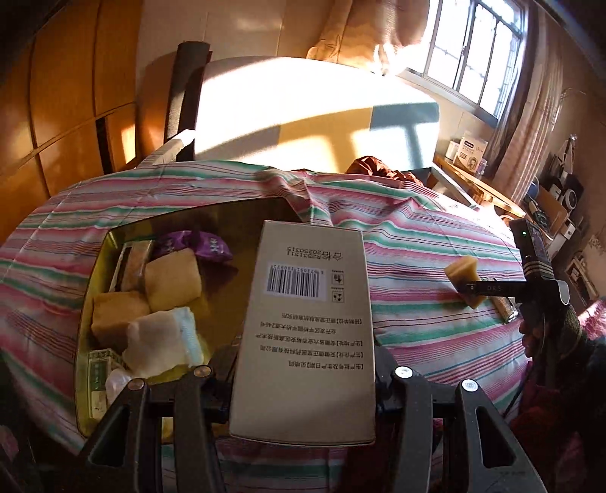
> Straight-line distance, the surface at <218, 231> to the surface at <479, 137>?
Approximately 1.80 meters.
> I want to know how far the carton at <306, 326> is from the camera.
Approximately 0.09 meters.
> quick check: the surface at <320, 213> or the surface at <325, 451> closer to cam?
The surface at <325, 451>.
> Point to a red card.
Can't see any red card.
